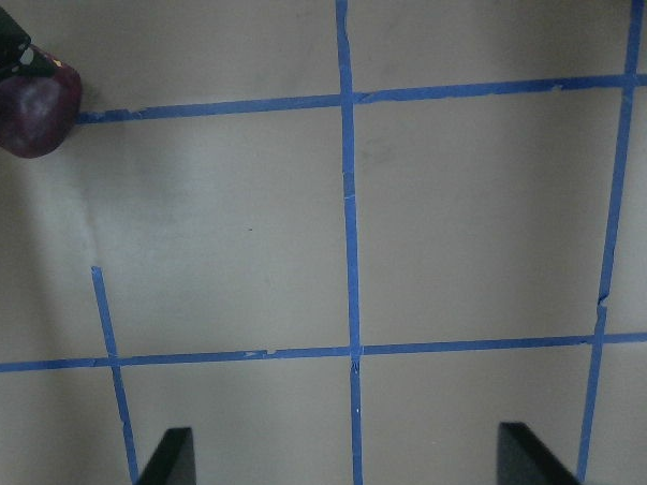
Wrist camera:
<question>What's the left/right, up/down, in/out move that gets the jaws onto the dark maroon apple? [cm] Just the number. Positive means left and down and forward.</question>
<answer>(22.3, -14.7, 23.0)</answer>
